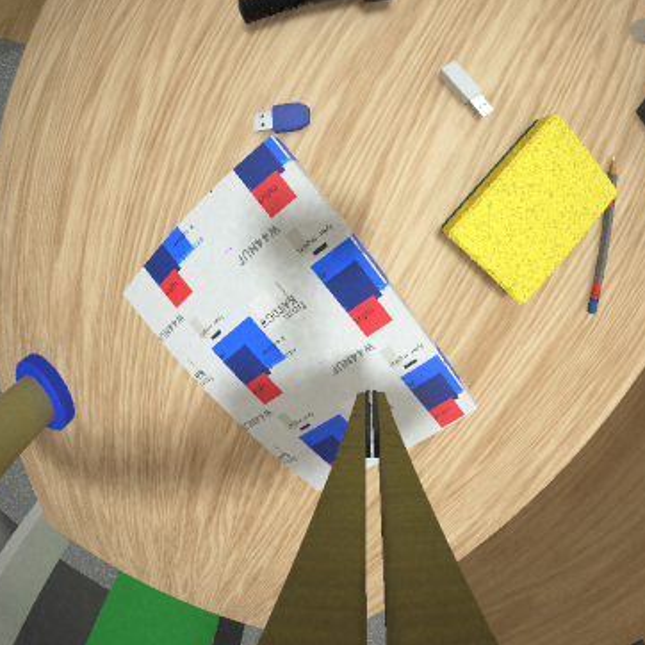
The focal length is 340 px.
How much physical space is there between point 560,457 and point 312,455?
0.749 feet

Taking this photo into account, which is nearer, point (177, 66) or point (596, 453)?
point (177, 66)

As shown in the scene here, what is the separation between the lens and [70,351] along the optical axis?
272mm

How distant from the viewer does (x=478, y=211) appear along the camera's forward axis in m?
0.157

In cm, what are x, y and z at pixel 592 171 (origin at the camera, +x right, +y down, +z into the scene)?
(14.9, -8.7, 13.5)

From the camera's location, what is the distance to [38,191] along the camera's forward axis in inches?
8.46

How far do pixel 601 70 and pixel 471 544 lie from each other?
0.468m

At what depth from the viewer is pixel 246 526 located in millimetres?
332

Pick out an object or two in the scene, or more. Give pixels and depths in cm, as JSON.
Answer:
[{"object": "pencil", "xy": [603, 246], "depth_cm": 16.8}, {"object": "sponge", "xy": [531, 207], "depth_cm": 15.1}, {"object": "book", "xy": [291, 318], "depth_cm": 20.2}, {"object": "USB stick", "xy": [282, 118], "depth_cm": 17.0}, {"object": "plug", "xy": [464, 88], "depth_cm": 14.4}]

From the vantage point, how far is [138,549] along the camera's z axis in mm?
427

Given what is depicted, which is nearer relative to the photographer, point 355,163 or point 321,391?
point 355,163

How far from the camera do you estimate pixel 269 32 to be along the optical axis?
15.5cm

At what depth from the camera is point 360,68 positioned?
159 mm

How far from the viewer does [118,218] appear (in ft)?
0.704

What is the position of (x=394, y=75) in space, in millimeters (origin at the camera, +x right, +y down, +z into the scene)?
(36, -143, 158)

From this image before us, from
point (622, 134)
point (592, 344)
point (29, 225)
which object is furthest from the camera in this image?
point (29, 225)

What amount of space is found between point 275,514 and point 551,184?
366 millimetres

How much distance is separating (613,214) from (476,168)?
0.358ft
